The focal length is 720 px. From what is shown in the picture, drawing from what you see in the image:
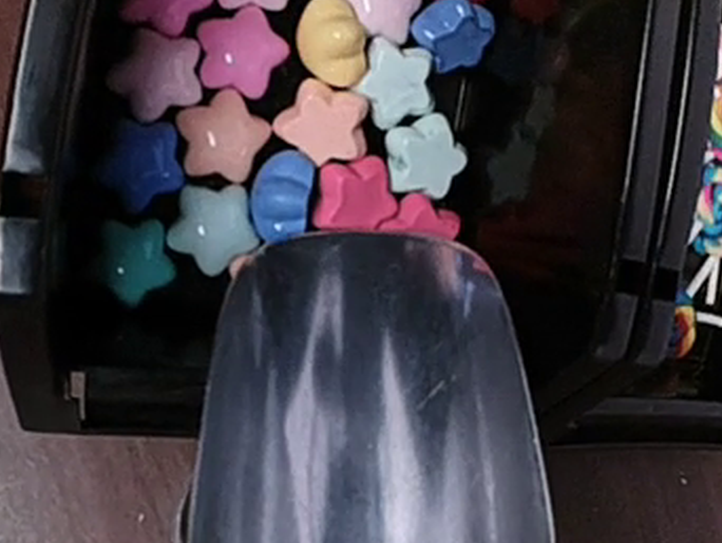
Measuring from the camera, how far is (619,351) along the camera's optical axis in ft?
0.463

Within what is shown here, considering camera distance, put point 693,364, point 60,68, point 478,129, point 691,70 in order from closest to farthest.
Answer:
point 60,68
point 691,70
point 478,129
point 693,364

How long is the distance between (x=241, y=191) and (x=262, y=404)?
0.249 ft

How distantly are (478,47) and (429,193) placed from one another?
0.042m

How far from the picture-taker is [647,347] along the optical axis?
0.142 meters

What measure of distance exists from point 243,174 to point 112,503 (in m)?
0.113

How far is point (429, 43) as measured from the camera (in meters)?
0.181

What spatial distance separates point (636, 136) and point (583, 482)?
0.523 ft

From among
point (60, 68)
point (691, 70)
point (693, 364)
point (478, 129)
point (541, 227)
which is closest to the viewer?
point (60, 68)

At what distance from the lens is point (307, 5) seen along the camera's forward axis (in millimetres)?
176

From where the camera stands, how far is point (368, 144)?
18.6 centimetres

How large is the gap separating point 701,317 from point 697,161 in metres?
0.127

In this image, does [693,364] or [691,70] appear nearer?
[691,70]

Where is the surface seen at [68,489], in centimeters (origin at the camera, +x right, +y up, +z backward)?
(-9.2, -6.6, -20.4)

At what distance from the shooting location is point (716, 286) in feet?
0.804

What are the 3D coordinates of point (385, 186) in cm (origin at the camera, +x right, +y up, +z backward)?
(0.6, 2.2, -18.4)

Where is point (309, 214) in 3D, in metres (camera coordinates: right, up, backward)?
(-0.013, 0.014, -0.180)

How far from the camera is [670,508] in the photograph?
26.0cm

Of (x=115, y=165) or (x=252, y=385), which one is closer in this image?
(x=252, y=385)

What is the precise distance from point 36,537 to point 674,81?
0.710 ft

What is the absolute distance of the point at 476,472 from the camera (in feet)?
0.347

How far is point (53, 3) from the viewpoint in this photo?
98mm

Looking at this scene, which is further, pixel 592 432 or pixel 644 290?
pixel 592 432
